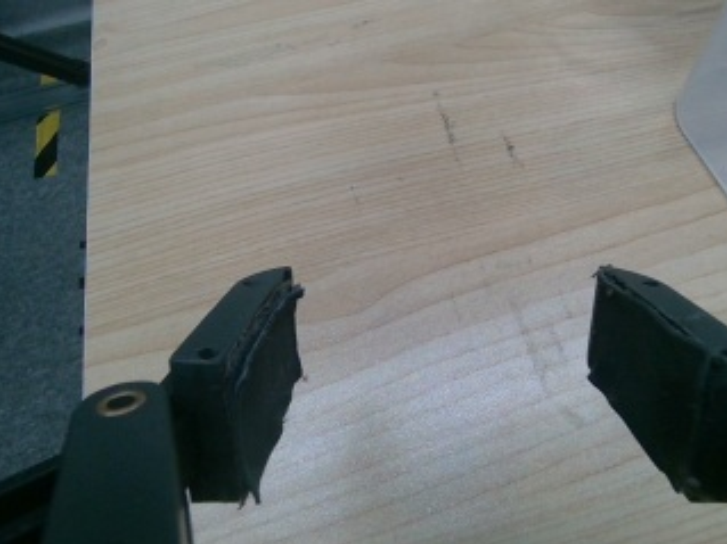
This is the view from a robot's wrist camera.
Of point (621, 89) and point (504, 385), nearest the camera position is point (504, 385).
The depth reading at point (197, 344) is 7.4 cm.
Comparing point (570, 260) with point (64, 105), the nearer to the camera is point (570, 260).
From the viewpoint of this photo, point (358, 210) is 18.9 cm away.
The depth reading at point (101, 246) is 19.7 cm.
